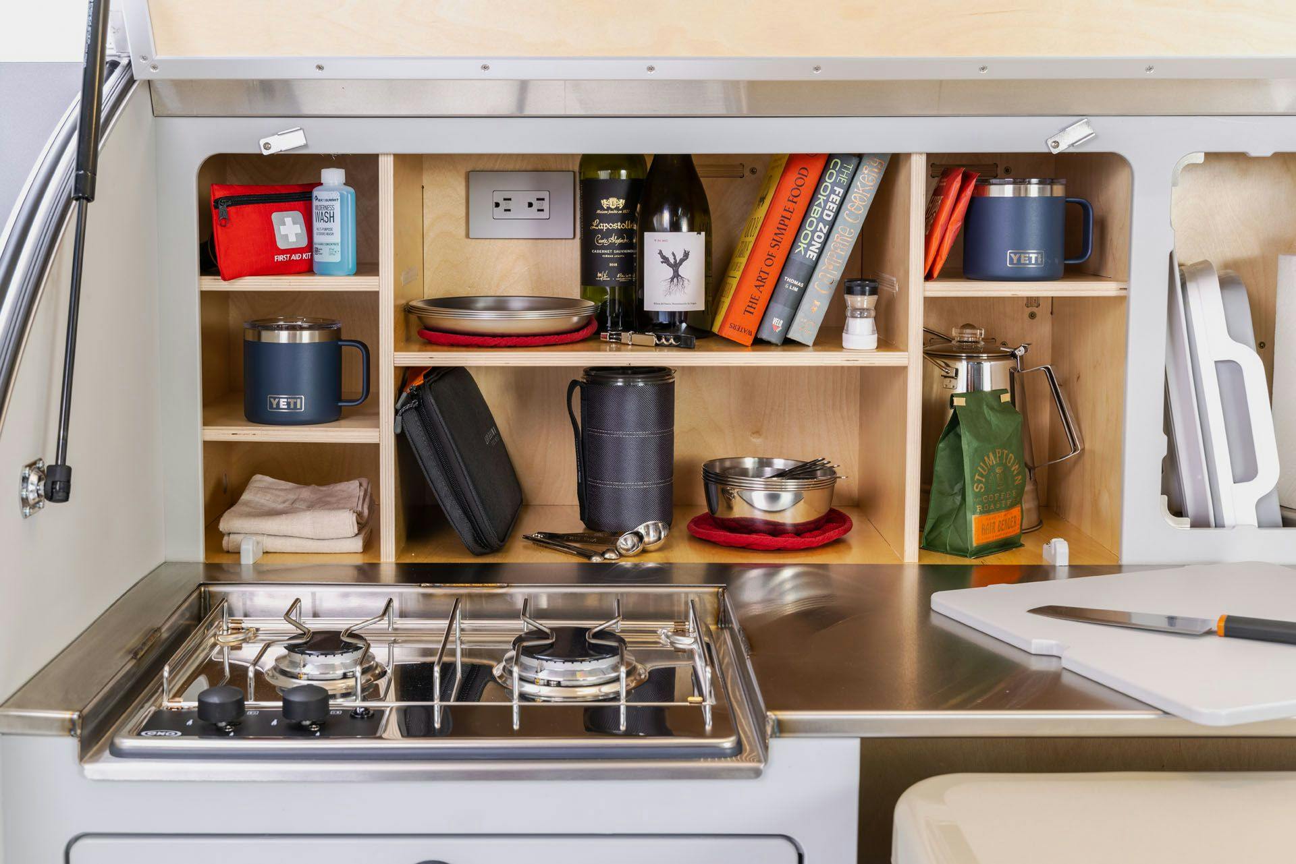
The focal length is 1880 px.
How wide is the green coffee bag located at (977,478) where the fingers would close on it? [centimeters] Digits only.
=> 10.3
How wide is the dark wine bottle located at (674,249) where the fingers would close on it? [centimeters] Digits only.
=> 7.9
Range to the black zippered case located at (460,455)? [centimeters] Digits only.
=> 201.0
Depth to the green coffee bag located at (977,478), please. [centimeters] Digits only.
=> 203.4
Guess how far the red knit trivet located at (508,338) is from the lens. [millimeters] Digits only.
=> 1999
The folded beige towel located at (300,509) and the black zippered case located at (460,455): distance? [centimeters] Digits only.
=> 20.5
